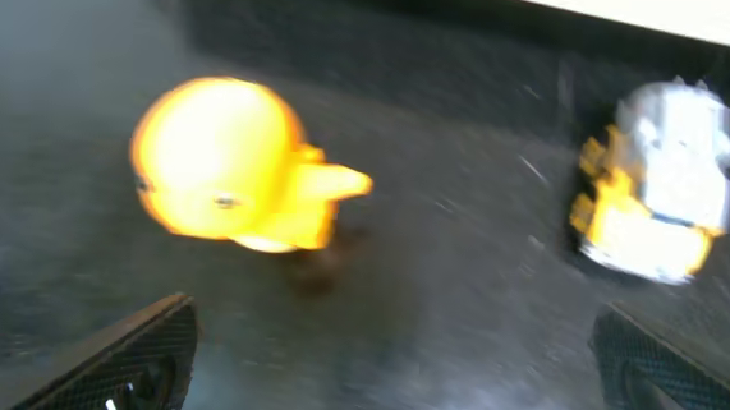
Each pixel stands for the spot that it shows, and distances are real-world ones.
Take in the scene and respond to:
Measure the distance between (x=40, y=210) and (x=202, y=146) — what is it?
0.23m

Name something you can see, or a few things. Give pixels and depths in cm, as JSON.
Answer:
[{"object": "orange duck", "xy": [232, 179], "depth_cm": 16.4}]

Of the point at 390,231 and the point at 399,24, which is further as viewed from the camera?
the point at 399,24

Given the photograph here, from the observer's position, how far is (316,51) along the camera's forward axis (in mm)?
351

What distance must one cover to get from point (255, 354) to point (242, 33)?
0.27 m

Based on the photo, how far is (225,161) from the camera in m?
0.16

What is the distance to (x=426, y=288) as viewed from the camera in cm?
26.9

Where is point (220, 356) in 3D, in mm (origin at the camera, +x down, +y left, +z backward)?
(94, 89, -258)

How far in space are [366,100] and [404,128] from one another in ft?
0.13

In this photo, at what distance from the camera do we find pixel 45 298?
0.908ft

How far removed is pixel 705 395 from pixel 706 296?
25.6 cm

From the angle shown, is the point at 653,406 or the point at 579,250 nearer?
the point at 653,406

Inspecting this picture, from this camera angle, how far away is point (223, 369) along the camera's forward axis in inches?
10.03

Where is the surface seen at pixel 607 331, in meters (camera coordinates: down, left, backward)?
(0.028, -0.054, -0.091)

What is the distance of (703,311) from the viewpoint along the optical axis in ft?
0.84

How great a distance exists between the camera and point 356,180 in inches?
9.26

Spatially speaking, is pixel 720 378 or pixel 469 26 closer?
pixel 720 378

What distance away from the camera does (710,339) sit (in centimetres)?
25.0
